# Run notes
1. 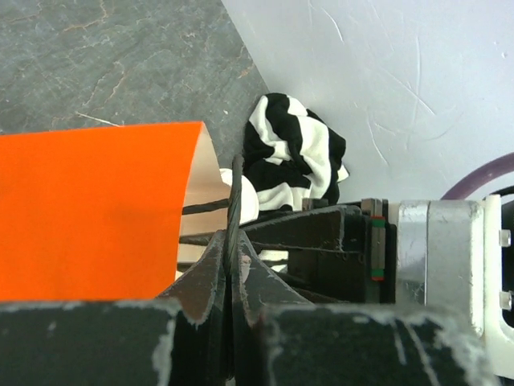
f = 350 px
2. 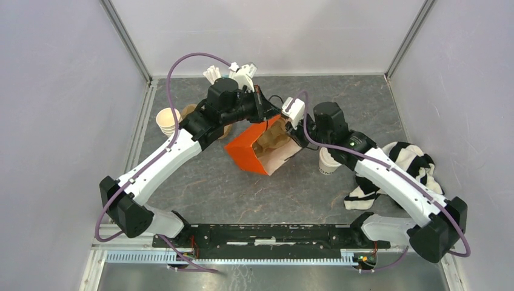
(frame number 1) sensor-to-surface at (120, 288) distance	0.186 m.
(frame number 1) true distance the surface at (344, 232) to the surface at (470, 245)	0.062 m.
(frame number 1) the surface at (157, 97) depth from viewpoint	0.528 m.
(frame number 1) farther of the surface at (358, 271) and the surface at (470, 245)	The surface at (358, 271).
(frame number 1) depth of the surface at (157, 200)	0.196 m.
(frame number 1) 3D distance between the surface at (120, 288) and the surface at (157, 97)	0.404 m.
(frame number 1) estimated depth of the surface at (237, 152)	0.618 m.
